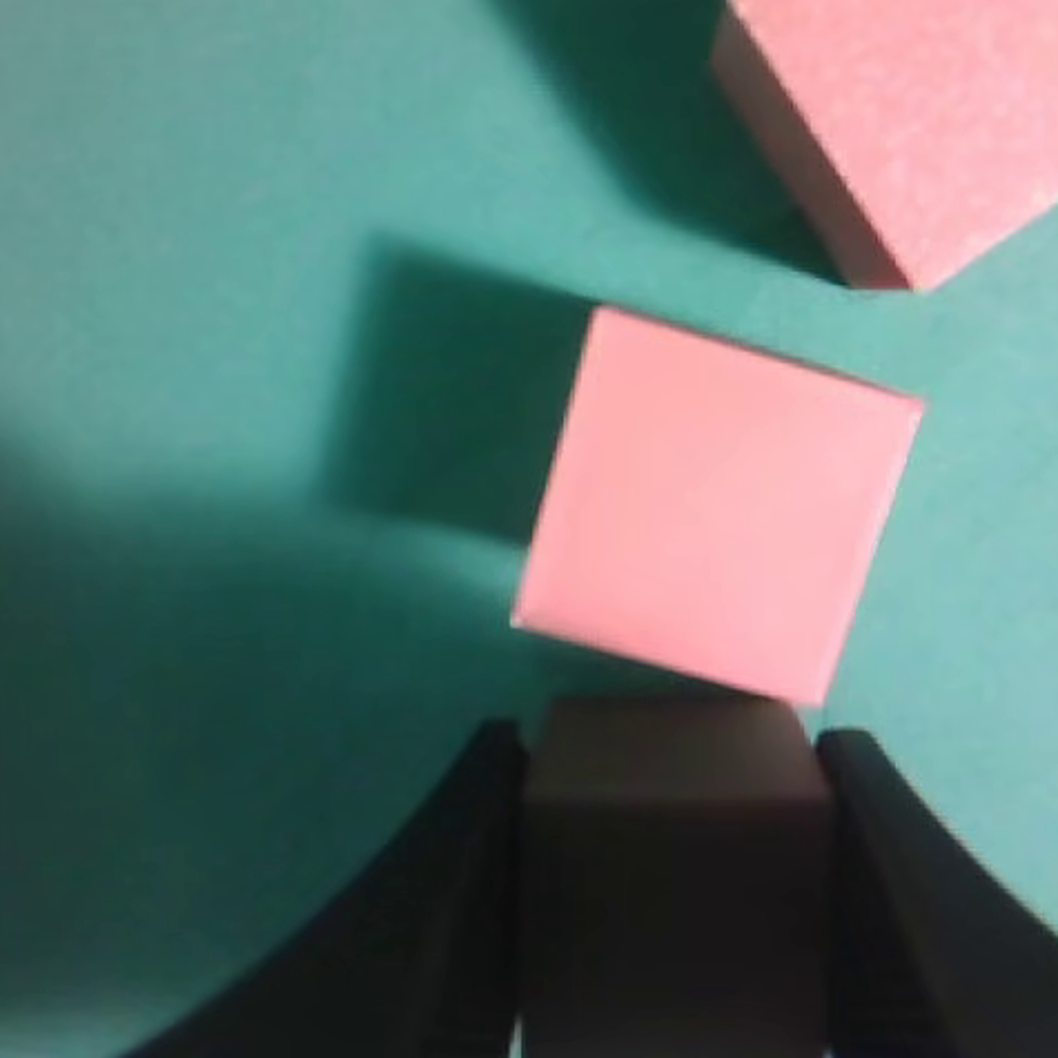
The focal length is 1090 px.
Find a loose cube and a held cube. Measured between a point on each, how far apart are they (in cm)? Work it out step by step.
Loose cube: at (718, 504), depth ≈ 9.7 cm
Held cube: at (667, 845), depth ≈ 9.6 cm
Gap across the image ≈ 3.0 cm
Depth gap = 9.7 − 9.6 = 0.1 cm
Total distance = √(gap across the image² + depth gap²) = √(3.0² + 0.1²) = 3.0 cm
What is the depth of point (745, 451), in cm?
9.6
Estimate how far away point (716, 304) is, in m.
0.12
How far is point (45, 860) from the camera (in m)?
0.13
